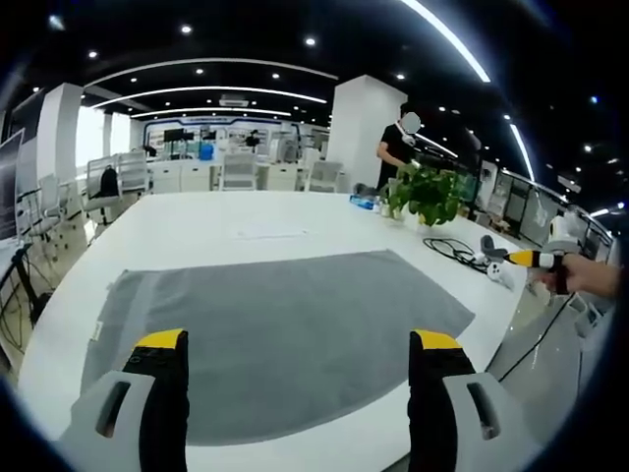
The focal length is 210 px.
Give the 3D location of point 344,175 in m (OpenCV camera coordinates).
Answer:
(0.603, -1.028, 3.202)

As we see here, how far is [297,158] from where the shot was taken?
3554 millimetres

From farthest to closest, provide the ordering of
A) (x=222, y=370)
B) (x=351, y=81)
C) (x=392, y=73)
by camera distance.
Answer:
(x=351, y=81) > (x=392, y=73) > (x=222, y=370)

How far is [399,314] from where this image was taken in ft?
1.13

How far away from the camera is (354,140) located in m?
3.23

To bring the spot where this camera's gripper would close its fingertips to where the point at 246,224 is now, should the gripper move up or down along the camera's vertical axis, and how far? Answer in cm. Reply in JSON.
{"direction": "up", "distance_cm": 9.8}

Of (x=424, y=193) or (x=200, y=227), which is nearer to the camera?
(x=200, y=227)

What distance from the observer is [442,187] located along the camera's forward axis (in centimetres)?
68.3

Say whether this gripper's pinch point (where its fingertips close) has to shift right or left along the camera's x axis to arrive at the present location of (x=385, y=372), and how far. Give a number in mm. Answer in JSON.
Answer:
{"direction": "right", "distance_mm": 111}

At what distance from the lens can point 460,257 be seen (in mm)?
618

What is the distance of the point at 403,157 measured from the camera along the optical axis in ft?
5.12

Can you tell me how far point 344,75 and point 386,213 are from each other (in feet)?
12.67

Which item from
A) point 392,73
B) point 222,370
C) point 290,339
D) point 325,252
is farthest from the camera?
point 392,73

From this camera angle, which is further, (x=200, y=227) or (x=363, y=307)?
(x=200, y=227)

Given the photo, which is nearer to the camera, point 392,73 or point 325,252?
point 325,252

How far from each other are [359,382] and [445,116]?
5338mm

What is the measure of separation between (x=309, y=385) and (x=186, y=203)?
85.6 cm

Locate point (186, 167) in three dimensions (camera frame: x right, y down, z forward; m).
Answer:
(-1.559, -0.930, 2.256)

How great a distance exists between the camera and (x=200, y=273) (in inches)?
14.88

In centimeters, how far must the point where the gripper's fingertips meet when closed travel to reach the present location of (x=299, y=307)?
22.5

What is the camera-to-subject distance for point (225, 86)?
3.87 meters

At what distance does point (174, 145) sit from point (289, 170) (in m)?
4.17

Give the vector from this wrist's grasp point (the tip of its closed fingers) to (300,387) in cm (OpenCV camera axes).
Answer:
(-0.5, 12.5, 7.7)

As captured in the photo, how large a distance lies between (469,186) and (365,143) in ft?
6.89

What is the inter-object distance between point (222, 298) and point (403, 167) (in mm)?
905

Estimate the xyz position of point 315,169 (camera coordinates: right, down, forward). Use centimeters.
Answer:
(13.3, -102.2, 293.0)

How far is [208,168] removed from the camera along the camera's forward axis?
2386mm
